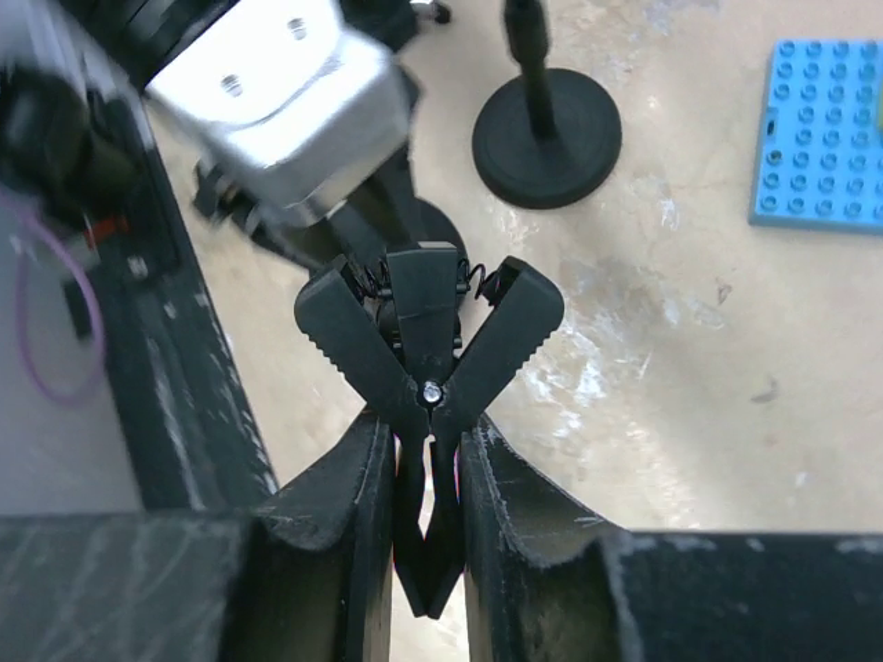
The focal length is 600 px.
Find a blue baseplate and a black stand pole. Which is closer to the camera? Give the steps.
Blue baseplate: at (851, 178), depth ≈ 37.2 cm
Black stand pole: at (542, 162), depth ≈ 43.5 cm
Depths: 37.2 < 43.5
Closer: blue baseplate
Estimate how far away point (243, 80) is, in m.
0.13
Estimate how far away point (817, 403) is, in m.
0.37
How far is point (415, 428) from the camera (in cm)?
12.2
